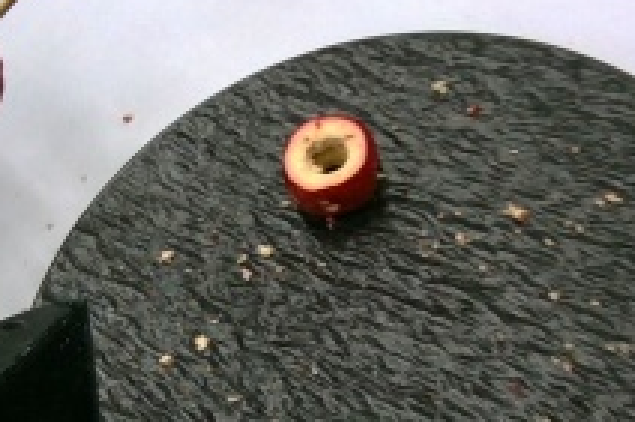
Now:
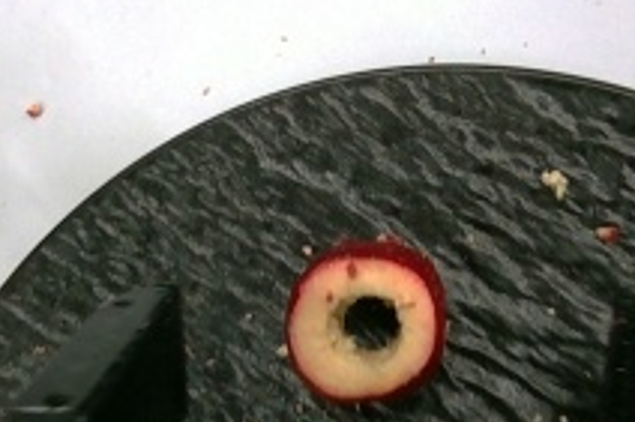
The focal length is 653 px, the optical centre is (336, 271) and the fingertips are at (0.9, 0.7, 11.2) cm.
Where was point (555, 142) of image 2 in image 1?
[438, 66]
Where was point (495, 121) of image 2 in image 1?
[403, 61]
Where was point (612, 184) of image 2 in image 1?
[474, 83]
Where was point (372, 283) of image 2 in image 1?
[330, 129]
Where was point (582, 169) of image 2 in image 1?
[455, 78]
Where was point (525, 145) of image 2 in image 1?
[422, 71]
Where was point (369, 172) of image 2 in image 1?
[330, 99]
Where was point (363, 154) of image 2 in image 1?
[327, 90]
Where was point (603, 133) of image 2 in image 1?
[465, 57]
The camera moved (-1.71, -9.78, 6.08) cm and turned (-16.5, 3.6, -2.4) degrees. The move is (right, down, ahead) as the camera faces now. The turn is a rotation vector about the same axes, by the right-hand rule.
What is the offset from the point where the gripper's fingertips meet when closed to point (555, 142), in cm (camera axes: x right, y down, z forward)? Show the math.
Match in image 1: (438, 66)
Lens distortion: small
With the camera's turn undone = (438, 66) rotated by (16.5, -3.6, 2.4) degrees = (422, -161)
Shift in y = -161 − 142 = -303 px
Pixels from centre = -161 − 271 = -432 px
Depth = (focal length × move down − pixels from centre × move ahead) / shift = (653 × (-9.78) − (-432) × 6.08) / (-303) = (-6386.34 − (-2626.56)) / (-303) = -3759.78 / (-303) = 12.4 cm
Right of the camera = (x − centre x) × depth / focal length = (555 − 336) × 12.4 / 653 = 4.2 cm
Down from the camera = (y − centre y) × depth / focal length = (142 − 271) × 12.4 / 653 = -2.4 cm
From the fingertips = (right, down, depth) − fingertips = (4.2, -2.4, 12.4) − (0.9, 0.7, 11.2) = (3.3, -3.1, 1.2) cm
Is that point where the fingertips would close? no
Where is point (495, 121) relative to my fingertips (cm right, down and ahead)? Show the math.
Match in image 1: (403, 61)
Lens distortion: small
With the camera's turn undone = (403, 61) rotated by (16.5, -3.6, 2.4) degrees = (383, -170)
Shift in y = -170 − 121 = -291 px
Pixels from centre = -170 − 271 = -441 px
Depth = (focal length × move down − pixels from centre × move ahead) / shift = (653 × (-9.78) − (-441) × 6.08) / (-291) = (-6386.34 − (-2681.28)) / (-291) = -3705.06 / (-291) = 12.7 cm
Right of the camera = (x − centre x) × depth / focal length = (495 − 336) × 12.7 / 653 = 3.1 cm
Down from the camera = (y − centre y) × depth / focal length = (121 − 271) × 12.7 / 653 = -2.9 cm
From the fingertips = (right, down, depth) − fingertips = (3.1, -2.9, 12.7) − (0.9, 0.7, 11.2) = (2.2, -3.6, 1.5) cm
Is that point where the fingertips would close? no
